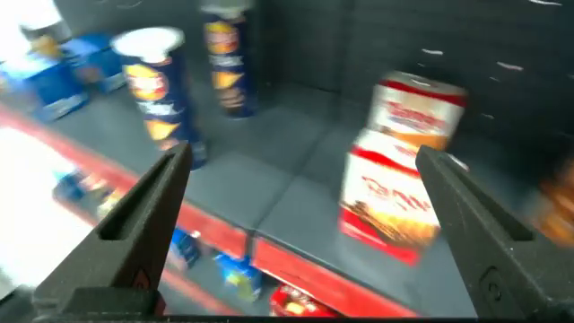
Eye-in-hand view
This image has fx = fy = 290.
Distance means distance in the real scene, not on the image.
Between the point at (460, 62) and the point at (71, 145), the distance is 670 millimeters.
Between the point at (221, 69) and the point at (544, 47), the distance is 468 millimeters.
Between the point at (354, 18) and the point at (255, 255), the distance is 388 millimeters.
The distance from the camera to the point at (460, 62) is 429 millimeters.
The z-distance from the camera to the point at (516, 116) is 438 millimeters.
